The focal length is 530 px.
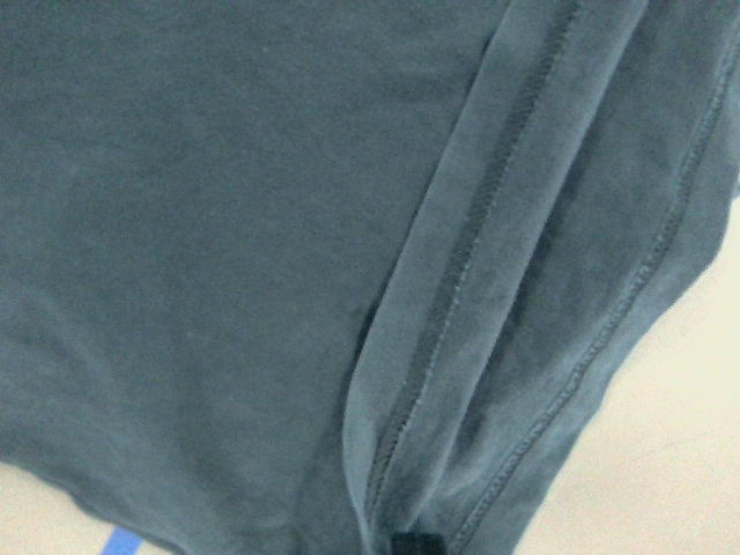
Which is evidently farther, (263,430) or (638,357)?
(638,357)

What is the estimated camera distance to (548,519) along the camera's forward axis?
19.6 cm

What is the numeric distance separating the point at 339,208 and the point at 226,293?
4.6 centimetres

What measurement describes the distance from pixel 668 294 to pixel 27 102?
0.701 feet

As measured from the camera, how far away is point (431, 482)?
0.584ft

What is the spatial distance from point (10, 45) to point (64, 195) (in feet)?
0.154

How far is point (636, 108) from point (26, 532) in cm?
24.7

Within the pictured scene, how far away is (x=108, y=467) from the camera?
0.171 m

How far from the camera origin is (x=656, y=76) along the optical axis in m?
0.179

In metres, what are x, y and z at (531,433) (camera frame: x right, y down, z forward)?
(0.056, 0.055, 0.188)

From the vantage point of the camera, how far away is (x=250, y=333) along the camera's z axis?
0.173 m

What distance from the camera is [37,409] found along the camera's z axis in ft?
0.548

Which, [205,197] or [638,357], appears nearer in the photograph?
[205,197]

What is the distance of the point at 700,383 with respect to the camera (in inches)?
7.83

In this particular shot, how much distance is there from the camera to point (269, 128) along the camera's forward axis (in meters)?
0.172

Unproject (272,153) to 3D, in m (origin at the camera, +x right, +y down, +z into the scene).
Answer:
(-0.032, -0.039, 0.172)

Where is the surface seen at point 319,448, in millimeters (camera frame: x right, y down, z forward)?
(-17, 57, 177)

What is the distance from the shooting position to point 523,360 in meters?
0.180

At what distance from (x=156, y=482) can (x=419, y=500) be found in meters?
0.085

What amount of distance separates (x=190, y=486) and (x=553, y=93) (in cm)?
17.0
